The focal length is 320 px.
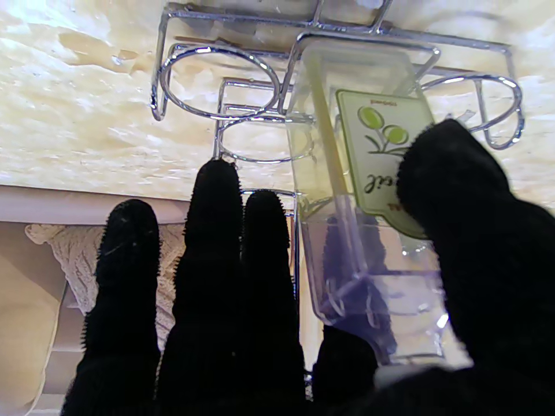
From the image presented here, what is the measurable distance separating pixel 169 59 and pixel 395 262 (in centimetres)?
15.3

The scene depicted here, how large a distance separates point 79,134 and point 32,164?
0.404ft

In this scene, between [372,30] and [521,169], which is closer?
[372,30]

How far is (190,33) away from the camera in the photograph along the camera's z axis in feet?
0.508

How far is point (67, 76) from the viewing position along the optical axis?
0.192 meters

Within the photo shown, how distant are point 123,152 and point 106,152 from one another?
1.9 centimetres

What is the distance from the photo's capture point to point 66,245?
1.272 ft

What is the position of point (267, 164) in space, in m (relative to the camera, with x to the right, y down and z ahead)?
(-0.010, -0.043, 0.314)

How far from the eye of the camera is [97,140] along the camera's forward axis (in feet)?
0.918

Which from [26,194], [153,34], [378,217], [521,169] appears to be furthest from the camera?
[26,194]

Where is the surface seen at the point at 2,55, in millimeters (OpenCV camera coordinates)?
(-157, -87, 177)

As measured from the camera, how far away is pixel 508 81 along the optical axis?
17.4cm

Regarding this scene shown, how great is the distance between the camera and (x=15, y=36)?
162mm

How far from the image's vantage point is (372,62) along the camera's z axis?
0.446 feet

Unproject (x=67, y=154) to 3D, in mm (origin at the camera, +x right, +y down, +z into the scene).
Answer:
(-208, -53, 311)

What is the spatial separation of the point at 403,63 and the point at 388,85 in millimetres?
21

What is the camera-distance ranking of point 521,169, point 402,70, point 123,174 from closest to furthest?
point 402,70, point 521,169, point 123,174

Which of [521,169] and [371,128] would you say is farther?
[521,169]

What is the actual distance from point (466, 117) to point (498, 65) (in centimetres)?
5.2

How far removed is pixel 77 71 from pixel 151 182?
20.8cm

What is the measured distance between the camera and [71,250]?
0.385 metres

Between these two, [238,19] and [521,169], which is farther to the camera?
[521,169]

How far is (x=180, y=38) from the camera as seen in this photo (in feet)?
0.521
